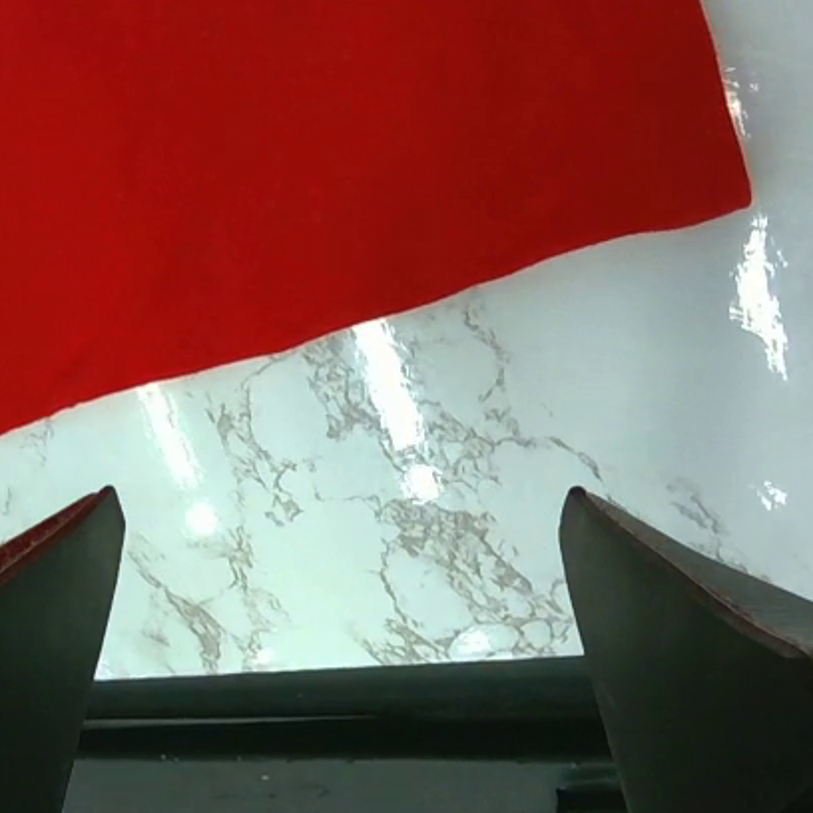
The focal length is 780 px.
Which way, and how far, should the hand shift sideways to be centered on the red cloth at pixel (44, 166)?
left by 8 centimetres
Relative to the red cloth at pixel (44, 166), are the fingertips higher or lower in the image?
lower
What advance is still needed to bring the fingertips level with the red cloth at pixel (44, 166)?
11 centimetres
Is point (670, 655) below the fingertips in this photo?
yes
